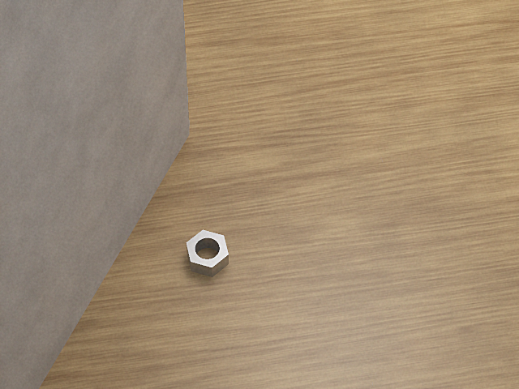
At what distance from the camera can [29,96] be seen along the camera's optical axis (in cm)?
89.1

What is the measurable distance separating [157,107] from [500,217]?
312mm

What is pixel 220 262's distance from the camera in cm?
117.5

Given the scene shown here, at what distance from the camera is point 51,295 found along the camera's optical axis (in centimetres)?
107.3

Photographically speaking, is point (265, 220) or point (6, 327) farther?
point (265, 220)

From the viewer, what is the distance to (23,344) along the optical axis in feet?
3.467

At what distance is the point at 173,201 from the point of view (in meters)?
1.223

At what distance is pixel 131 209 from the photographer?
118.3 centimetres

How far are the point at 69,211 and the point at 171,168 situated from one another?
213mm

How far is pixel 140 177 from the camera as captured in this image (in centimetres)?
117.2

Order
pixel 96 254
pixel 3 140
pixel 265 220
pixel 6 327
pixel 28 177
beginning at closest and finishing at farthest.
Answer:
pixel 3 140
pixel 28 177
pixel 6 327
pixel 96 254
pixel 265 220

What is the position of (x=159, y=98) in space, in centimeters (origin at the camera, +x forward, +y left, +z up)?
(114.0, 8.0, 7.7)

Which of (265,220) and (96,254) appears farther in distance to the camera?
(265,220)

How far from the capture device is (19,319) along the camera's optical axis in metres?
1.026

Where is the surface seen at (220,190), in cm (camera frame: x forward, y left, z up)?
(123.0, 3.3, 0.3)

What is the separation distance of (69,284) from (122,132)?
0.412ft

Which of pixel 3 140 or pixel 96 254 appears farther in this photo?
pixel 96 254

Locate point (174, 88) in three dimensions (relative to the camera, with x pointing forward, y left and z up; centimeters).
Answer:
(116.9, 7.0, 8.7)

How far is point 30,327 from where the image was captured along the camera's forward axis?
105.6 centimetres

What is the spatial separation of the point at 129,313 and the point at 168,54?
21.6 centimetres

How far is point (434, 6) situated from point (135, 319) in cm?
42.5

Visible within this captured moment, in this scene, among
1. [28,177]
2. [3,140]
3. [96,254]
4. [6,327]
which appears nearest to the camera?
[3,140]

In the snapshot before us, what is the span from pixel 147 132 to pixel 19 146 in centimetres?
24.7
